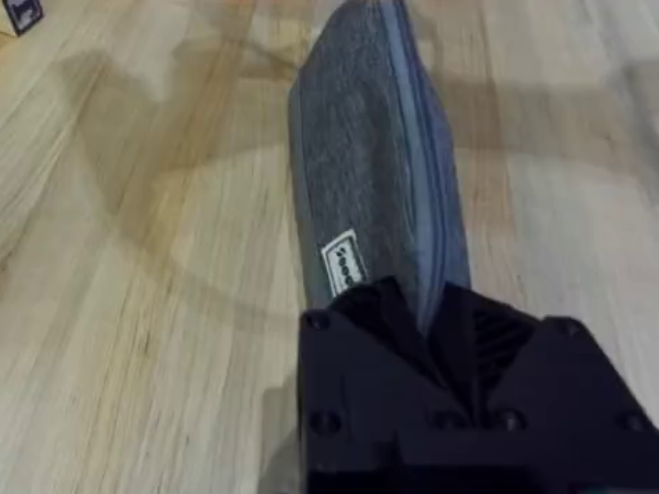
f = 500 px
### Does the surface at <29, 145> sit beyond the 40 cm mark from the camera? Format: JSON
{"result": false}

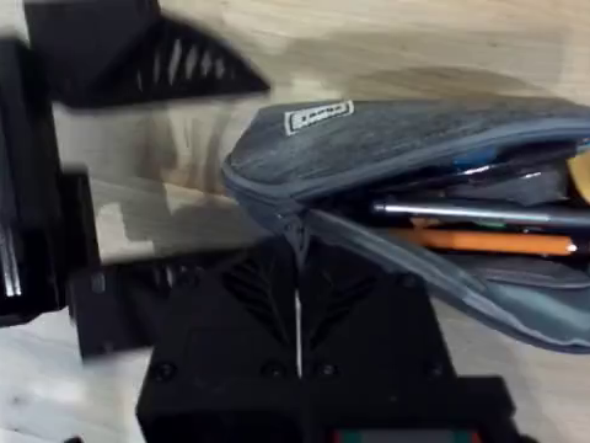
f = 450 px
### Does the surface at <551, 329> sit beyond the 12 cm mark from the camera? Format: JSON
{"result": true}

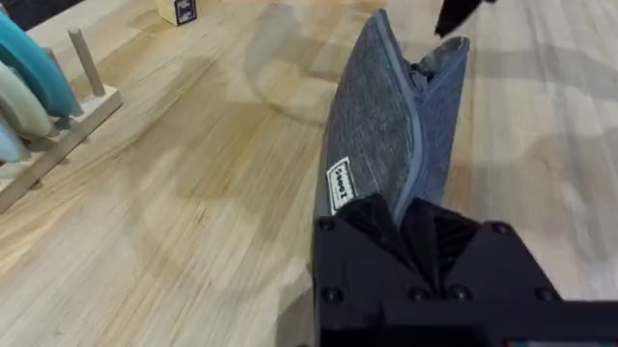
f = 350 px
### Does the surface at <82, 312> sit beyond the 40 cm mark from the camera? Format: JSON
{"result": false}

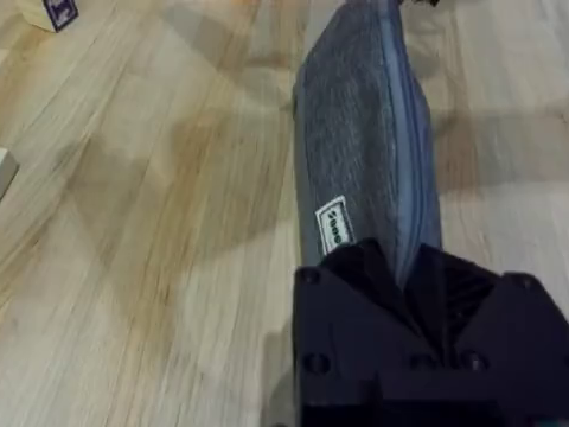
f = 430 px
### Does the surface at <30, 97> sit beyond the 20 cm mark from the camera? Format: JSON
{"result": true}

